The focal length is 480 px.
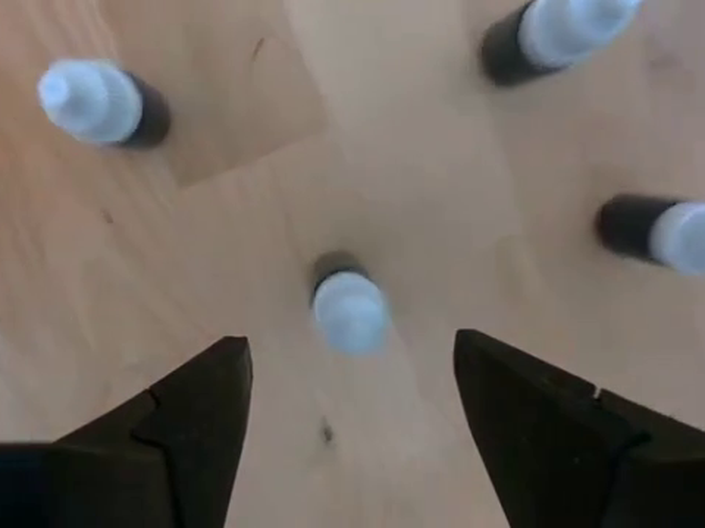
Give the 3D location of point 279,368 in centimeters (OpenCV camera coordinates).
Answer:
(-2.3, 3.2, 14.4)

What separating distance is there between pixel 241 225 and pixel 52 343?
6.8cm

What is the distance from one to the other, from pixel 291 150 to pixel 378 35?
39 mm

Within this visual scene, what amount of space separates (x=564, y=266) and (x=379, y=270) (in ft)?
0.185

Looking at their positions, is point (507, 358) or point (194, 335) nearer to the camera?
point (507, 358)

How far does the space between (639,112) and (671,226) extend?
0.040 meters

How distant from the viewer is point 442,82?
0.135 meters

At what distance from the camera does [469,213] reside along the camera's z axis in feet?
0.468

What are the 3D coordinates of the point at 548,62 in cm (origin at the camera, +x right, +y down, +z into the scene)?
(4.4, -4.6, 11.2)

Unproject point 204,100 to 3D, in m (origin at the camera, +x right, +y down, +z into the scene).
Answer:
(-0.041, -0.045, 0.128)

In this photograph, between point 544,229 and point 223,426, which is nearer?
point 223,426

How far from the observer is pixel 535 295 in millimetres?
150

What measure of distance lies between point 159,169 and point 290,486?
0.107 m

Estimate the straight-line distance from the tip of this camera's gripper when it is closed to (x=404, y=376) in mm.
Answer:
45

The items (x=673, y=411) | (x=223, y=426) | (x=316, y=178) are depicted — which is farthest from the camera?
(x=673, y=411)

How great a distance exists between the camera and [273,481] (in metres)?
0.151

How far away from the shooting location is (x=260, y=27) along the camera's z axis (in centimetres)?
12.6

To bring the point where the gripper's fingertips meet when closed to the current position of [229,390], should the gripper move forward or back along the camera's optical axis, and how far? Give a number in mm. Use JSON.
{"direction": "back", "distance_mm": 29}

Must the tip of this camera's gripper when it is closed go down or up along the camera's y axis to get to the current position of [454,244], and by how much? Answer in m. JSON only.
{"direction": "up", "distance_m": 0.025}

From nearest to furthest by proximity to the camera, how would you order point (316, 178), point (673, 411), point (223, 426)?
point (223, 426), point (316, 178), point (673, 411)

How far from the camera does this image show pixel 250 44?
0.127 m

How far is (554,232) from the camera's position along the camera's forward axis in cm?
14.7

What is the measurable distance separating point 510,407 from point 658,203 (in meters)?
0.085

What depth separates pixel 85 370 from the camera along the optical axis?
0.449 feet

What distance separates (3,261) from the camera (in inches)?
5.05

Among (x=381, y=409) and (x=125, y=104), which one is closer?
(x=125, y=104)

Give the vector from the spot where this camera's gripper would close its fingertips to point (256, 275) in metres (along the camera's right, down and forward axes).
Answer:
(-0.029, -0.016, 0.028)
